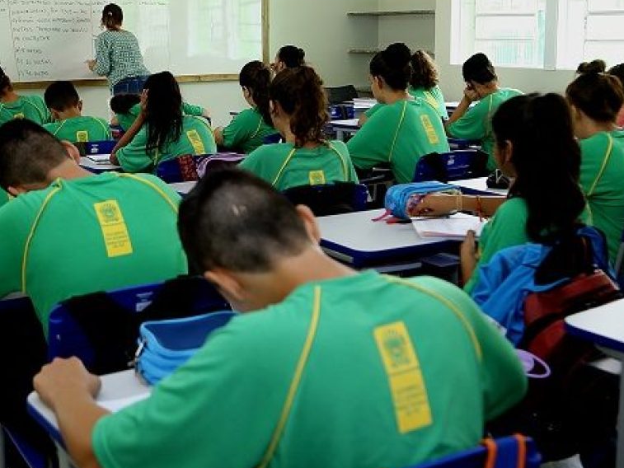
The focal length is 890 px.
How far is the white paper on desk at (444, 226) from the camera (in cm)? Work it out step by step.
Edges: (411, 225), (484, 225)
Actual span ≈ 23.3 cm
Span in the image = 484 - 411 = 73 px
Depth = focal length · actual span / span in the image = 890 · 23.3 / 73 = 284.1 cm
